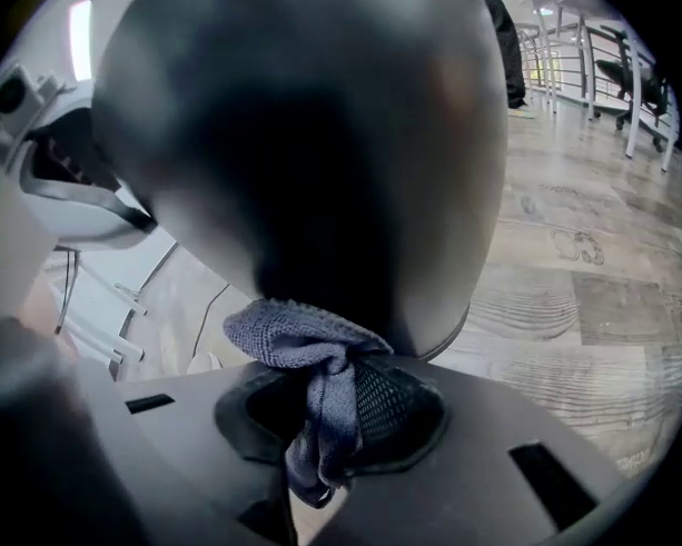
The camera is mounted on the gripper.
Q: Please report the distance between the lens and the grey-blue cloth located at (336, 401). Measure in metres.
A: Looks like 0.092 m.
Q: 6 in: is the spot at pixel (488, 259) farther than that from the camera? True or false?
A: true
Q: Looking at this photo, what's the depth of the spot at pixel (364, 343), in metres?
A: Somewhere near 0.098 m.
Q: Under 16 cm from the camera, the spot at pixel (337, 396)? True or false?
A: true
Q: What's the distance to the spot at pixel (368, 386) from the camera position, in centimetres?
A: Roughly 8.4 cm from the viewpoint.
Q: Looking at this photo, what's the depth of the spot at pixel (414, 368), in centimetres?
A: I'd estimate 7.0 cm.
